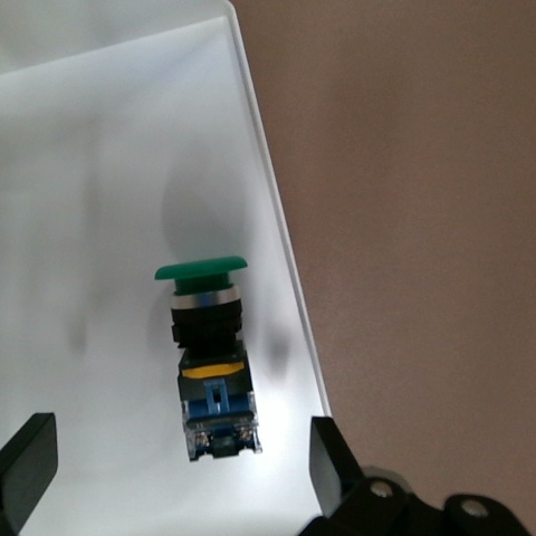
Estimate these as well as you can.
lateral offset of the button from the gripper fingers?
About 0.008 m to the right, I think.
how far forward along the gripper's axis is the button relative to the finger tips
0.007 m or so.
